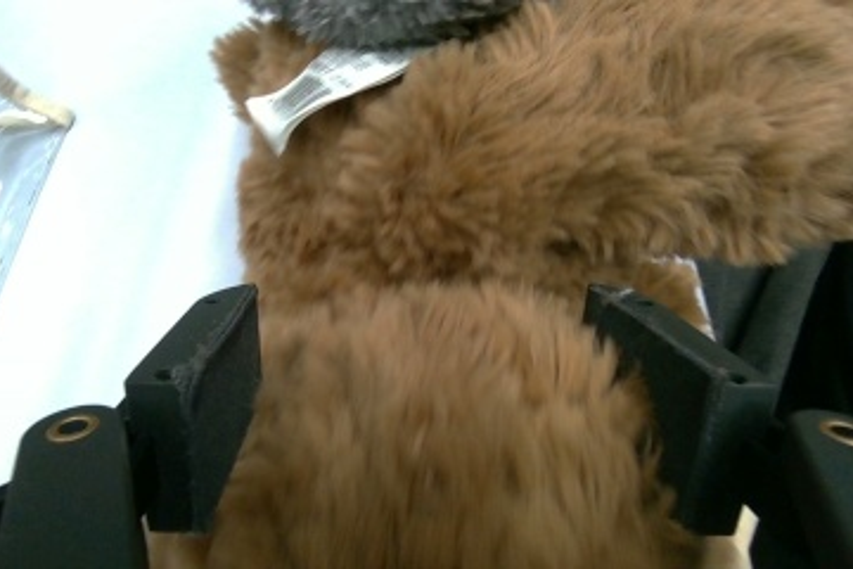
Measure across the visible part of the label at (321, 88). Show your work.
Real span ≈ 4.2 cm
Edge pixels: (261, 128), (380, 50)
Span in the image = √((380 - 261)² + (128 - 50)²) = 142 px
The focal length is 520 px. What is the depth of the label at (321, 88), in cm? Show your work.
Depth = focal length · real span / span in the image = 520 · 4.2 / 142 = 15.4 cm
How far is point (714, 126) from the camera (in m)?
0.11
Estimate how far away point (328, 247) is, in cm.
15.0
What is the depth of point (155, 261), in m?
0.23
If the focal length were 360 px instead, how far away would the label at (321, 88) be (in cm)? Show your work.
Depth = focal length · real span / span in the image = 360 · 4.2 / 142 = 10.6 cm
